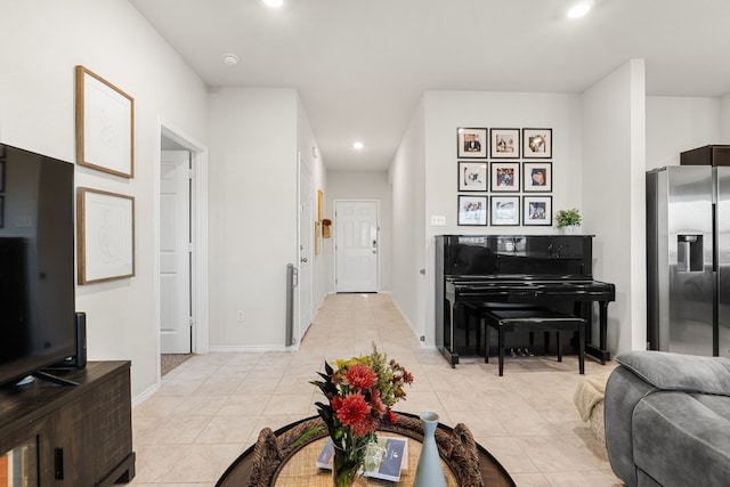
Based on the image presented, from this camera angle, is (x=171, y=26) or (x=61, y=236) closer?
(x=61, y=236)

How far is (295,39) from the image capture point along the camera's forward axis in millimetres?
2789

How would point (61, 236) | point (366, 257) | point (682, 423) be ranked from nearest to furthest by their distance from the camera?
point (682, 423)
point (61, 236)
point (366, 257)

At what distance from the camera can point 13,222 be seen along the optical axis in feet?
4.09

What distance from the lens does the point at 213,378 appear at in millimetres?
2906

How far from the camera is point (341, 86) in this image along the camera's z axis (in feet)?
11.9

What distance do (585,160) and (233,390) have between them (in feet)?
12.7

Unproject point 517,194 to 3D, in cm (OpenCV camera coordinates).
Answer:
(155, -50, 370)

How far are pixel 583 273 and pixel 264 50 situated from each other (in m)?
3.45

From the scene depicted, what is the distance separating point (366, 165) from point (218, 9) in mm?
5014

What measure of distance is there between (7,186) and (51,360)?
0.67m

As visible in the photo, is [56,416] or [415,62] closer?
[56,416]

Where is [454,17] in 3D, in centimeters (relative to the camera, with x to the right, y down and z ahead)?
(62, -157, 253)

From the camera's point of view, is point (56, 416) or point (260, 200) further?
point (260, 200)

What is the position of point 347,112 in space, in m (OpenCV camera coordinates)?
(-0.21, -1.59, 4.40)

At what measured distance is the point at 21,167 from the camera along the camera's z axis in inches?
50.3

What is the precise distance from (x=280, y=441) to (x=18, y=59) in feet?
6.38

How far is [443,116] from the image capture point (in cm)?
369

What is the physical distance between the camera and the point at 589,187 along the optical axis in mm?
3615

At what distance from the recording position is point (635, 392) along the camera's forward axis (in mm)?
1421

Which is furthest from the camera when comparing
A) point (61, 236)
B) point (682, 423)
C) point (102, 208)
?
point (102, 208)

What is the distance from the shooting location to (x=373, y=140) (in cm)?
560

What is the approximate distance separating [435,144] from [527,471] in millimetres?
2859
